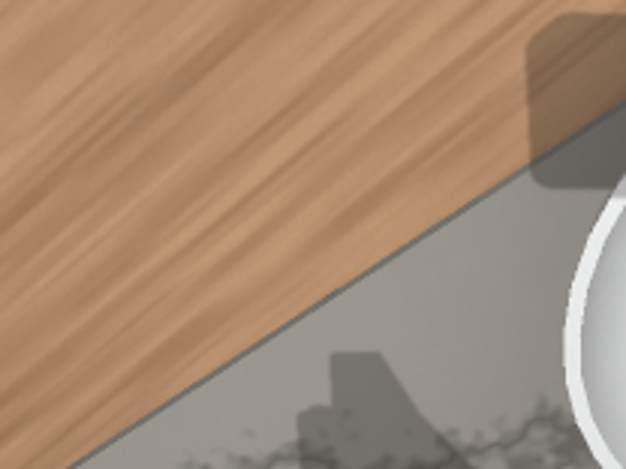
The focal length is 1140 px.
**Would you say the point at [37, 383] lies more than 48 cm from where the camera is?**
nope

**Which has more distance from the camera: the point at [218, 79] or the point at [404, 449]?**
The point at [404, 449] lies farther out.

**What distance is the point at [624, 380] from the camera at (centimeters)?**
I'd estimate 22.0 cm.

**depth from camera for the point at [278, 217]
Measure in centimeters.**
21.9 cm.

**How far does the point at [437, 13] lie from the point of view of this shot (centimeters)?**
That's 20.2 cm.

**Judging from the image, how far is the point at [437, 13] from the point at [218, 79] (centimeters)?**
Around 4.1 cm.

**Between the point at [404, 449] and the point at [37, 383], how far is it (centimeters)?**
Estimated: 7.6 cm.

